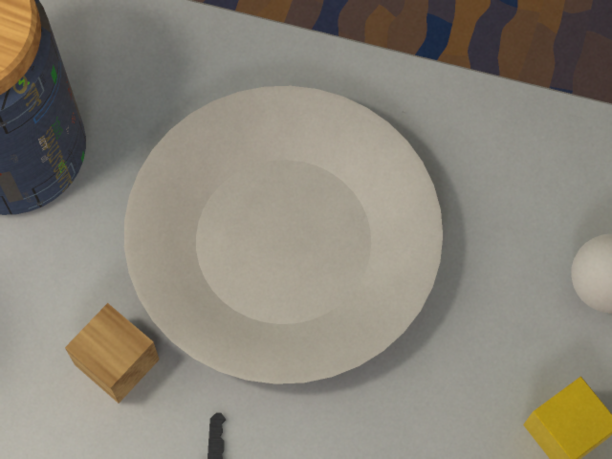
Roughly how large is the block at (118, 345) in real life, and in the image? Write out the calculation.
Physical span ≈ 3.4 cm
Edges: (89, 377), (136, 327)
Span in the image = sqrt((136 - 89)^2 + (377 - 327)^2) = 69 px
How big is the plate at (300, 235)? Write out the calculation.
Physical span ≈ 16.1 cm
Edges: (124, 235), (442, 235)
Span in the image = 442 - 124 = 318 px
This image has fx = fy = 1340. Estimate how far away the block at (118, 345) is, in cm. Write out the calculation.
Depth = focal length * physical span / span in the image = 1340 * 3.4 / 69 = 66.0 cm
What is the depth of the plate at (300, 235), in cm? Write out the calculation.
Depth = focal length * physical span / span in the image = 1340 * 16.1 / 318 = 67.8 cm
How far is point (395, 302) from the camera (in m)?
0.67
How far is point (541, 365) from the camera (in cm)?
67.9
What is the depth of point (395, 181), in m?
0.70
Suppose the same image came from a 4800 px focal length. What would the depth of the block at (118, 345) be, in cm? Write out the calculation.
Depth = focal length * physical span / span in the image = 4800 * 3.4 / 69 = 236.5 cm
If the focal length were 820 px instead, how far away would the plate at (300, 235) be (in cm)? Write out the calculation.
Depth = focal length * physical span / span in the image = 820 * 16.1 / 318 = 41.5 cm
